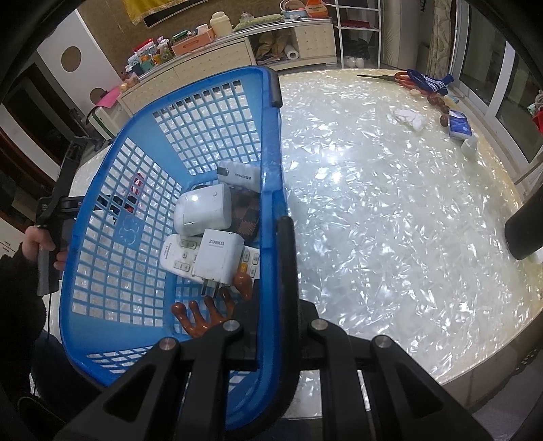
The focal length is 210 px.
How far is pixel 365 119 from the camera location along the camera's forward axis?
286 mm

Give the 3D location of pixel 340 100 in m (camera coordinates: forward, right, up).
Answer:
(0.318, 0.126, 0.243)

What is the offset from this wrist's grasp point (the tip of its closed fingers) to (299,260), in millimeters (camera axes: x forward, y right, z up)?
(89, 27, 5)

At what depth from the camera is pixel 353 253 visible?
8.18 inches

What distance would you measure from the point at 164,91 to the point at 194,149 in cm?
164.8

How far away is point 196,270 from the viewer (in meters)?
0.169

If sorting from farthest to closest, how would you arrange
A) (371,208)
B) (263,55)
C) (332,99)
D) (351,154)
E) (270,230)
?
(263,55) → (332,99) → (351,154) → (371,208) → (270,230)

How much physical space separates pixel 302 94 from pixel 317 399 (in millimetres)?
482

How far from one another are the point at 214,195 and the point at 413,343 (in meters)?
0.257

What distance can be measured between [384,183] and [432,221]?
7.9 cm

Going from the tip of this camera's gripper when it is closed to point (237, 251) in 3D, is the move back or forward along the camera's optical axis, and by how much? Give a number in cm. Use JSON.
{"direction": "forward", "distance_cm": 4.7}

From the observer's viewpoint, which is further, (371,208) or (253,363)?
(371,208)

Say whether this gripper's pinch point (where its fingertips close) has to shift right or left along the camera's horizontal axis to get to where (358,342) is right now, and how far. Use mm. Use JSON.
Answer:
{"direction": "right", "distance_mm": 32}

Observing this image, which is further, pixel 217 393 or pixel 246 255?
pixel 246 255

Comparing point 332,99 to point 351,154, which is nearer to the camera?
point 351,154

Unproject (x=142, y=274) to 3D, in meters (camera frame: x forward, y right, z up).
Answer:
(0.182, -0.137, -0.046)

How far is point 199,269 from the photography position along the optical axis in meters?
0.169

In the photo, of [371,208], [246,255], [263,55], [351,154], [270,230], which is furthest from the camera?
[263,55]

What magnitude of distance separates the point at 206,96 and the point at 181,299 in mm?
233

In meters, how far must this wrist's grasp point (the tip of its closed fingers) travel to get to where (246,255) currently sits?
0.061

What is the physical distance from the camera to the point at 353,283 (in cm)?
19.6

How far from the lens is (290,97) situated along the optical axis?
1.147 ft

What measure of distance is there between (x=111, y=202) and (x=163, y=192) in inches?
3.33

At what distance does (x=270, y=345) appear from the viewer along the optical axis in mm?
67

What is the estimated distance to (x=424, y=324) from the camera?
15.8cm

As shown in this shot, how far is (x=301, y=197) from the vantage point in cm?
24.9

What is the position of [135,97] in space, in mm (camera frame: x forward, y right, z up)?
(1209, -1178, 1143)
